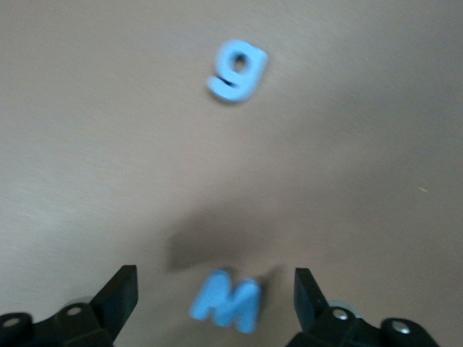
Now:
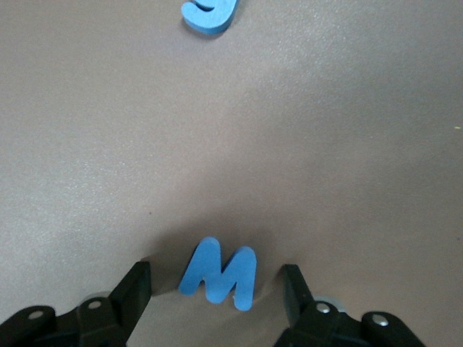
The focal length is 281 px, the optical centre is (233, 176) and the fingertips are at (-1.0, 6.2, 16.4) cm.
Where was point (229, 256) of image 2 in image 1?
[236, 287]
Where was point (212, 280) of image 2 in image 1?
[219, 306]
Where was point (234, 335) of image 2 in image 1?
out of view
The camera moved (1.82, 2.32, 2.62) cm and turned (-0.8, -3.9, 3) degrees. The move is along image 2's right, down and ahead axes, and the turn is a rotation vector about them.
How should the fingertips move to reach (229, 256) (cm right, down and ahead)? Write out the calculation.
In image 1: (236, 287)
Lens distortion: small
Corrected for the turn = (236, 287) rotated by (0.8, 3.9, -3) degrees = (261, 282)
Parallax in x = 261 − 229 = 32 px
Pixels from centre = 261 − 233 = 28 px
Depth = (focal length × move right − pixels from centre × move ahead) / parallax = (281 × 1.82 − 28 × 2.62) / 32 = (511.42 − 73.36) / 32 = 438.06 / 32 = 13.7 cm
Right of the camera = (x − centre x) × depth / focal length = (229 − 233) × 13.7 / 281 = -0.2 cm
Down from the camera = (y − centre y) × depth / focal length = (256 − 176) × 13.7 / 281 = 3.9 cm
From the fingertips = (right, down, depth) − fingertips = (-0.2, 3.9, 13.7) − (-1.0, 6.2, 16.4) = (0.8, -2.3, -2.7) cm
Would closing now pinch that exact spot? no
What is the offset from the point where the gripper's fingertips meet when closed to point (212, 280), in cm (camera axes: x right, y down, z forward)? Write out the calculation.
In image 1: (219, 306)
Lens distortion: small
Corrected for the turn = (219, 306) rotated by (0.8, 3.9, -3) degrees = (245, 301)
Parallax in x = 245 − 212 = 33 px
Pixels from centre = 245 − 233 = 12 px
Depth = (focal length × move right − pixels from centre × move ahead) / parallax = (281 × 1.82 − 12 × 2.62) / 33 = (511.42 − 31.44) / 33 = 479.98 / 33 = 14.5 cm
Right of the camera = (x − centre x) × depth / focal length = (212 − 233) × 14.5 / 281 = -1.1 cm
Down from the camera = (y − centre y) × depth / focal length = (280 − 176) × 14.5 / 281 = 5.4 cm
From the fingertips = (right, down, depth) − fingertips = (-1.1, 5.4, 14.5) − (-1.0, 6.2, 16.4) = (-0.1, -0.8, -1.9) cm
Would closing now pinch that exact spot? yes
